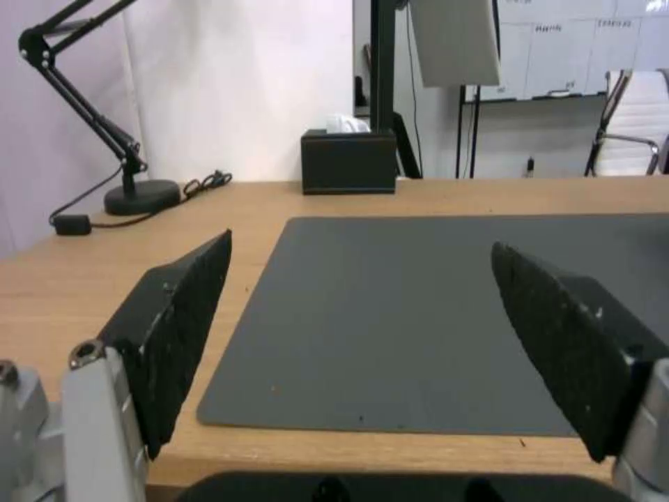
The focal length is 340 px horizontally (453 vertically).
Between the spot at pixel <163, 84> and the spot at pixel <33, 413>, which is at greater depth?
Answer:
the spot at pixel <163, 84>
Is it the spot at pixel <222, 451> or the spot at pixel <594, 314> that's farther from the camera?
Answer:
the spot at pixel <222, 451>
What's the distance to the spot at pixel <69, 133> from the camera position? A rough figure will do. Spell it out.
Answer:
thirty-three inches
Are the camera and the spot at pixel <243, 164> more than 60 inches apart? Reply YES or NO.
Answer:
NO
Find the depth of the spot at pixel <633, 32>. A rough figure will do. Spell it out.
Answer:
one hundred three inches
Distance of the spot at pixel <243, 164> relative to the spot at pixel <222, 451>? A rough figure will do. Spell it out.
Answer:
twenty-seven inches
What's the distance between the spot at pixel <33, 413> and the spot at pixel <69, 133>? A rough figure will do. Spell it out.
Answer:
thirty-nine inches
